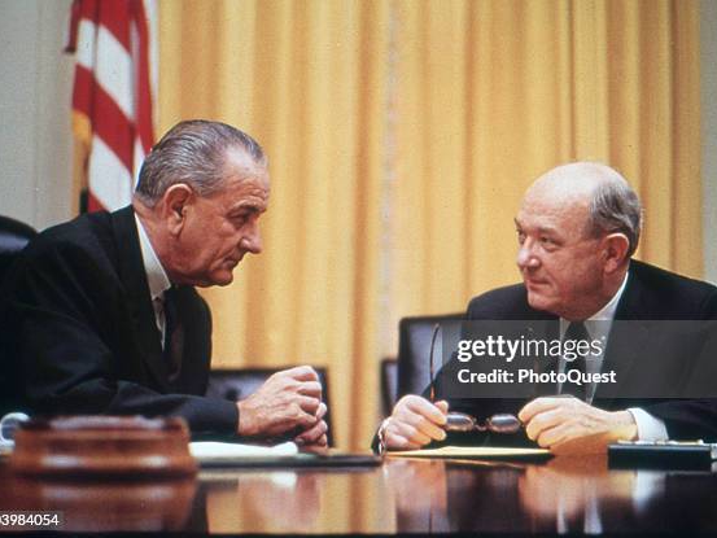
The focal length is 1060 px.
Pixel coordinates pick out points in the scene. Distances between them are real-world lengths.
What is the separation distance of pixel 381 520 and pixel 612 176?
1.47 metres

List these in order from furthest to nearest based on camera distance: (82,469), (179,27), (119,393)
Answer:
(179,27) > (119,393) > (82,469)

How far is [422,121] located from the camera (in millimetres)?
3217

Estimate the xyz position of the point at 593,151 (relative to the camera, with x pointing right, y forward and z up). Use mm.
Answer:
(709, 3181, 356)

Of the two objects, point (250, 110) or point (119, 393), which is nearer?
point (119, 393)

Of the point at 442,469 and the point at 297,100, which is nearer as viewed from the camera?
the point at 442,469

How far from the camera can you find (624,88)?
10.5ft

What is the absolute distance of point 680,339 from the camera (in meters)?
1.93

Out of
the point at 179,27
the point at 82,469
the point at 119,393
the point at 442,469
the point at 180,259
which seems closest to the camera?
the point at 82,469

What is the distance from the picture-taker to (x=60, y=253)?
1.85m

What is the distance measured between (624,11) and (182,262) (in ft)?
5.56

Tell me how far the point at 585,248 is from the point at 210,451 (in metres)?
1.06

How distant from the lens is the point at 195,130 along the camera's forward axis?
78.0 inches

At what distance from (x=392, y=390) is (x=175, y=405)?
1308 millimetres

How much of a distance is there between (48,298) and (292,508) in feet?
3.64

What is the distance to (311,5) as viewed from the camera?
304 centimetres

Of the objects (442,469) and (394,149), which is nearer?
(442,469)

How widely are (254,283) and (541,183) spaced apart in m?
1.16

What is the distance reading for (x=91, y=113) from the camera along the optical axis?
2.70 metres

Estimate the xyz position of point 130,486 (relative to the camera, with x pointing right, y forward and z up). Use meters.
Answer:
(-0.19, 0.88, -0.18)

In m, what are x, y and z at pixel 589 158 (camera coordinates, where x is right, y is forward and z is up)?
(0.69, 3.16, 0.33)

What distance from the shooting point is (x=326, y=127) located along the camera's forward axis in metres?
3.12

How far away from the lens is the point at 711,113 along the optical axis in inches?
121
